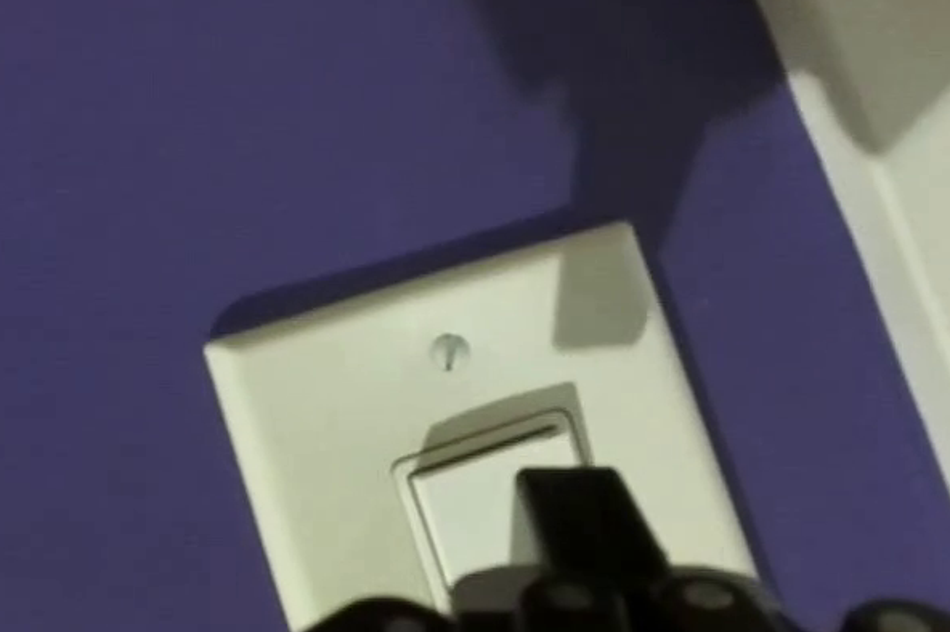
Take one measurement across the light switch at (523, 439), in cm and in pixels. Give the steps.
True span ≈ 8.1 cm
Opposite edges: (255, 516), (693, 391)
Span in pixels = √((693 − 255)² + (516 − 391)²) = 455 px
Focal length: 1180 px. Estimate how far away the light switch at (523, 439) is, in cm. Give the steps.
Depth = focal length × true span / span in pixels = 1180 × 8.1 / 455 = 21.0 cm
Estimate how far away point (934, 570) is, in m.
0.215
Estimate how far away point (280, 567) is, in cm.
20.4
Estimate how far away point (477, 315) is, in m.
0.210
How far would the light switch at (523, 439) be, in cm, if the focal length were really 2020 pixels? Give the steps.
Depth = focal length × true span / span in pixels = 2020 × 8.1 / 455 = 36.0 cm
